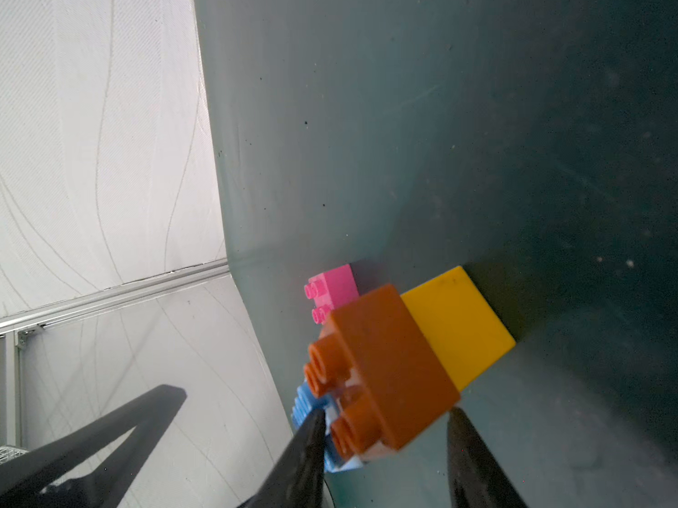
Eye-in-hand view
Operator: What's the distance from the claw tips to the orange brick at pixel column 384, row 364? (in centimetres) Answer in a sentence.
Robot: The gap from the gripper tips to the orange brick at pixel column 384, row 364 is around 2.6 cm.
Operator: From the wrist cam's point of view, where is the yellow brick at pixel column 455, row 326 relative to the gripper's aim, horizontally and vertically? (in centimetres) Answer in a sentence.
Robot: Aiming the tool tip at the yellow brick at pixel column 455, row 326 without moving forward requires 2.4 cm to the right and 2.3 cm up.
Operator: how far is the yellow brick at pixel column 455, row 326 in front of gripper along the direction its pointing
(in centimetres) Answer in a sentence.
Robot: For the fingertips to be even with the yellow brick at pixel column 455, row 326, the arm must advance 1.8 cm.
